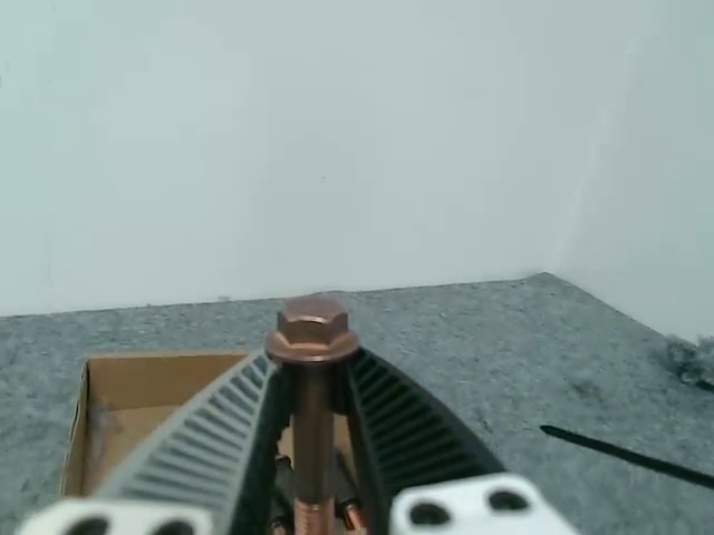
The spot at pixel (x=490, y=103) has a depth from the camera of 633 millimetres.
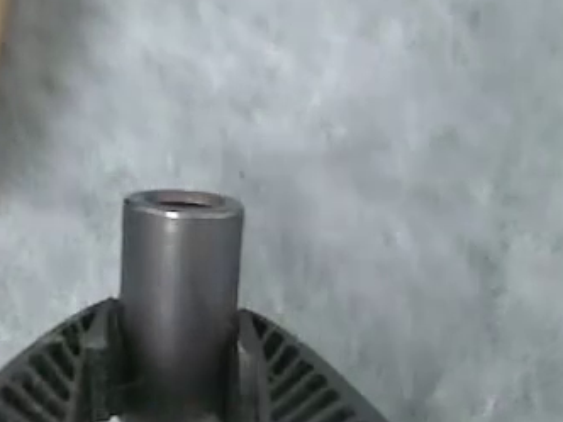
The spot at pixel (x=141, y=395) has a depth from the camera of 118 millimetres.
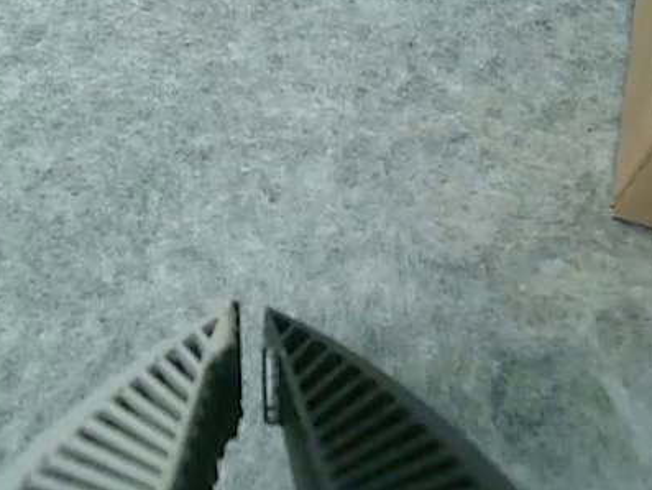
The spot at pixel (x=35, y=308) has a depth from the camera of 213 millimetres.
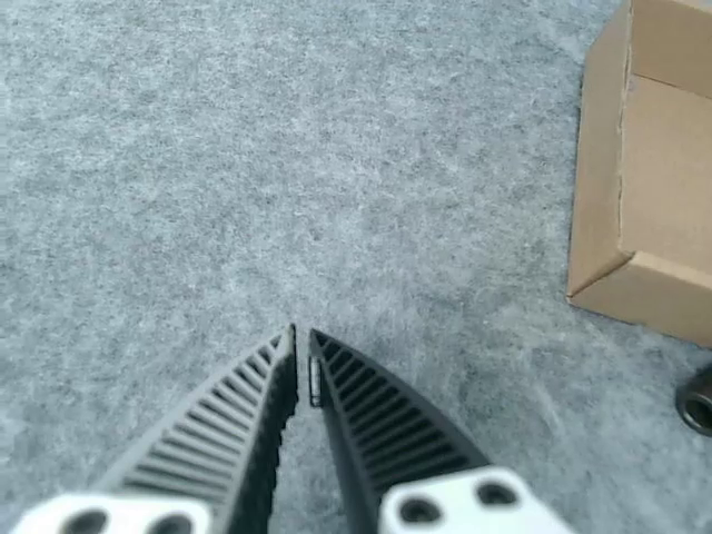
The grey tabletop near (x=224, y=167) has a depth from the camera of 222 millimetres.
